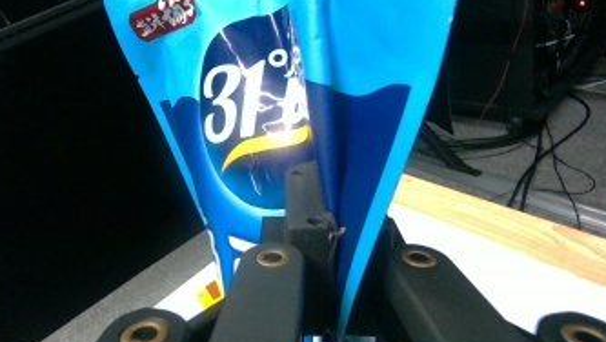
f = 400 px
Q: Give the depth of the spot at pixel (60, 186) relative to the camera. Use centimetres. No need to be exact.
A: 103 centimetres, roughly.
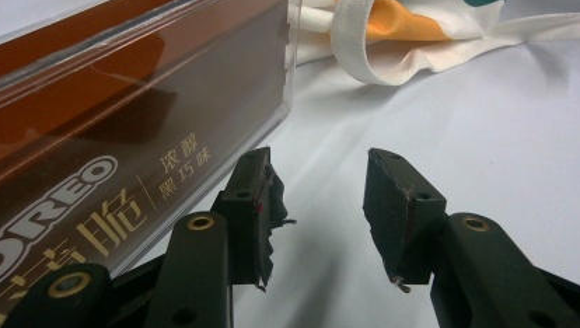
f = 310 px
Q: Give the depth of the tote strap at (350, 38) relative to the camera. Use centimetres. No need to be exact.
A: 14 centimetres, roughly.
